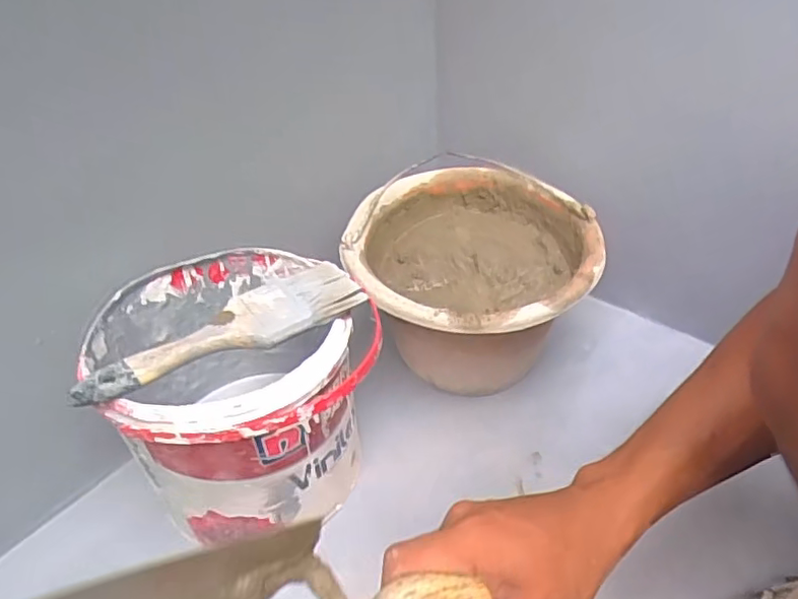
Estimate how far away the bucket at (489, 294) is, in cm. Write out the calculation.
Opposite edges: (339, 257), (606, 257)
Real size ≈ 27.8 cm
Size in pixels = 606 - 339 = 267 px
Focal length ≈ 600 px
Depth = focal length * real size / size in pixels = 600 * 27.8 / 267 = 62.5 cm
